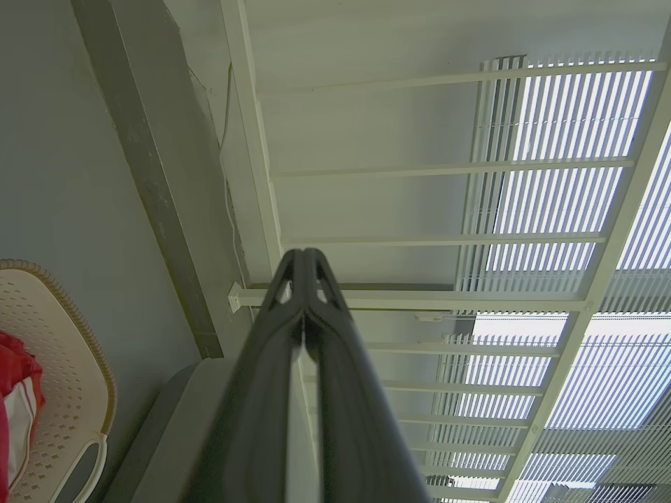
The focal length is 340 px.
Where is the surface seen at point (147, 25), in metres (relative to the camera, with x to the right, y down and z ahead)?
(-0.362, -0.442, 0.601)

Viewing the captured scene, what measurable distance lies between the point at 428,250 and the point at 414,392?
0.551 m

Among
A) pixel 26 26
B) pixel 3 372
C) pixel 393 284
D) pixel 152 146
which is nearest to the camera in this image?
pixel 3 372

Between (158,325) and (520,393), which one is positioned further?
(520,393)

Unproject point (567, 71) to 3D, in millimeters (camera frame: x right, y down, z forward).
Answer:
(538, -420, 831)

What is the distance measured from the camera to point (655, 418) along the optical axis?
4.706 ft

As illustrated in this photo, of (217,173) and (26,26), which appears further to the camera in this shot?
(217,173)

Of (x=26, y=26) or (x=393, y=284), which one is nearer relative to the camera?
(x=26, y=26)

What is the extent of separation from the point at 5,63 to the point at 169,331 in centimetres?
61.9

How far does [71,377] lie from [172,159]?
465mm

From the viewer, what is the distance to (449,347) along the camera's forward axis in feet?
3.800

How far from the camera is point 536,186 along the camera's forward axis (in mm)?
923

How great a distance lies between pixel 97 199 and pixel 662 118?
107.6cm

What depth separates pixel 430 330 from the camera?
46.70 inches

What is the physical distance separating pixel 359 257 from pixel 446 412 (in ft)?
2.299

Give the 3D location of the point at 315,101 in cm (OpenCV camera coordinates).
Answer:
(-5.3, -40.7, 91.5)

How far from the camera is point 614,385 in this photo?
4.449ft

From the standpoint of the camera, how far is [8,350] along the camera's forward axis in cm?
34.6

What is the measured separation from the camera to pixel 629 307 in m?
1.217

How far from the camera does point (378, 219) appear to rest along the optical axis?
108.0cm

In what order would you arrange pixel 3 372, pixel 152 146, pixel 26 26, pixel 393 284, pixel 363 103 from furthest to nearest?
1. pixel 393 284
2. pixel 363 103
3. pixel 152 146
4. pixel 26 26
5. pixel 3 372

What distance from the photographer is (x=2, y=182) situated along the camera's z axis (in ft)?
1.282

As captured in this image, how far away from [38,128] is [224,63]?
1.613ft
